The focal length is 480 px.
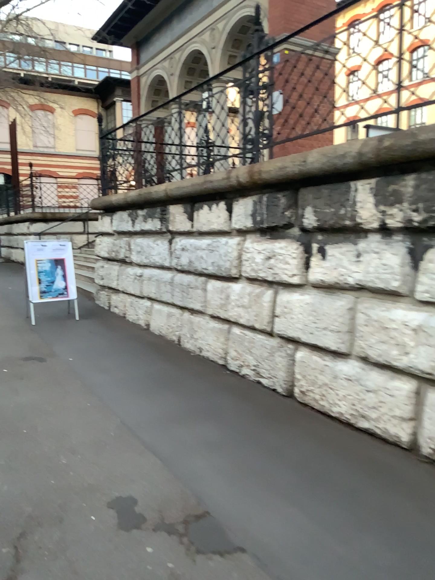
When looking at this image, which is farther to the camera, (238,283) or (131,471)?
(238,283)

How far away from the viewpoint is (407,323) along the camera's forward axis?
2967 mm

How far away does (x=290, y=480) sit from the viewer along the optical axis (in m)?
2.70

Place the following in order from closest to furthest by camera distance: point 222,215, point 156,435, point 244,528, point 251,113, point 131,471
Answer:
point 244,528 → point 131,471 → point 156,435 → point 251,113 → point 222,215

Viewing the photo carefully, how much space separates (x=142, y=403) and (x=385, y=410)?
1838 mm

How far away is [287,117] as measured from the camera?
416cm

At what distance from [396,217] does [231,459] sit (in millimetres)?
1838

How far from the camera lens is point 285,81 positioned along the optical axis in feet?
13.5

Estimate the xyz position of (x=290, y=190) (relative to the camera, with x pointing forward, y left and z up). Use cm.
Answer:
(395, -60, 77)

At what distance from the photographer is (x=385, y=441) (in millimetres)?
3143

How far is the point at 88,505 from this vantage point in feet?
8.18

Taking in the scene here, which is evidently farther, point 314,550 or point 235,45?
point 235,45

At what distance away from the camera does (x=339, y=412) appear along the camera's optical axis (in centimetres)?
340

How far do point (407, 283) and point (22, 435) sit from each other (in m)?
2.75

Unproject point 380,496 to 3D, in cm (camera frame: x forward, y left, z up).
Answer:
(254, -87, -112)

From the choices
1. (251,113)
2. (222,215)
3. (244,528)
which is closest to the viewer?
(244,528)

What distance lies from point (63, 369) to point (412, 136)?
3.60 meters

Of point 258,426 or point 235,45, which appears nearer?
point 258,426

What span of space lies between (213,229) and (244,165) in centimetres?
79

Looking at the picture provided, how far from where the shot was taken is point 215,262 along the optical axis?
489 centimetres

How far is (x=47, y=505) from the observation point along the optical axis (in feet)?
8.16

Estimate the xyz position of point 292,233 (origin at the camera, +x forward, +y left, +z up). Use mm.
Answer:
(3916, -617, 410)

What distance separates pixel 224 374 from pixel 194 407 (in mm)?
923
